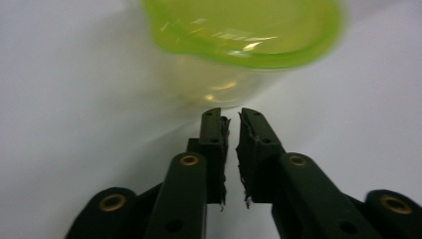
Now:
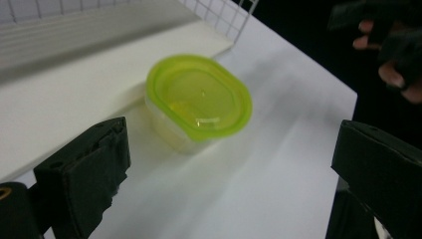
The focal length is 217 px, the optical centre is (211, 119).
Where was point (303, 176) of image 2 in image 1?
out of view
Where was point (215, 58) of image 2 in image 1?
out of view
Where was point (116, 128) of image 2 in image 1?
on the gripper
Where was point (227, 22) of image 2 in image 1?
out of view
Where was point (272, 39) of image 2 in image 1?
out of view
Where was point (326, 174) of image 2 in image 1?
out of view
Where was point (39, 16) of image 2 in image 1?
out of view
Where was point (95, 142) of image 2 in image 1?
on the gripper
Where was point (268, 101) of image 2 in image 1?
out of view
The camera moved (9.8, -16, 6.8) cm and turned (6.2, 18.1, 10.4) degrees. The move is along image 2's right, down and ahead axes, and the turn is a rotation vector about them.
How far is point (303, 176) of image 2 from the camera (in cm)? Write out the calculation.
Match in image 1: out of view, so can't triangulate
Depth by eye ≈ 27.5 cm
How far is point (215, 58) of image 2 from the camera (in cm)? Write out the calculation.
Match in image 1: out of view, so can't triangulate
Depth by eye ≈ 35.5 cm
